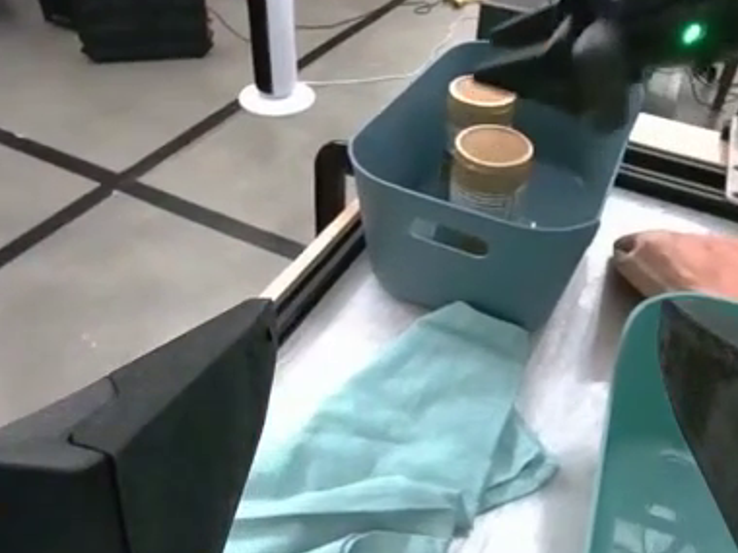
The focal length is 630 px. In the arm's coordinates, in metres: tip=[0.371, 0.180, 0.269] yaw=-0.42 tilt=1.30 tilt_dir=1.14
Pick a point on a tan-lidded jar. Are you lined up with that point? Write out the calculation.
Tan-lidded jar: pixel (492, 169)
Going straight down, the gripper lands: below the image
Error right in the image ≈ 0.050 m
Error up in the image ≈ 0.332 m
Image right, in the arm's axes = (cos(yaw), sin(yaw)) = (cos(-0.42), sin(-0.42)) = (0.913, -0.408)
Image up, in the arm's axes = (-sin(yaw), cos(yaw)) = (0.408, 0.913)
Move = error right × image right + error up × image up = 0.050 × (0.913, -0.408) + 0.332 × (0.408, 0.913) = (0.181, 0.283) m
Goal = tip + move = (0.371, 0.180) + (0.181, 0.283) = (0.552, 0.463) m
Length of the move = √(0.181² + 0.283²) = 0.336 m
Lined up (within 0.02 m)? 0.336 ≥ 0.02, so no
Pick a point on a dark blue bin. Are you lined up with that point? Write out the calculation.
Dark blue bin: pixel (509, 274)
Going straight down, the gripper lands: below the image
Error right in the image ≈ 0.060 m
Error up in the image ≈ 0.260 m
Image right, in the arm's axes = (cos(yaw), sin(yaw)) = (cos(-0.42), sin(-0.42)) = (0.913, -0.408)
Image up, in the arm's axes = (-sin(yaw), cos(yaw)) = (0.408, 0.913)
Move = error right × image right + error up × image up = 0.060 × (0.913, -0.408) + 0.260 × (0.408, 0.913) = (0.161, 0.213) m
Goal = tip + move = (0.371, 0.180) + (0.161, 0.213) = (0.532, 0.393) m
Length of the move = √(0.161² + 0.213²) = 0.267 m
Lined up (within 0.02 m)? 0.267 ≥ 0.02, so no
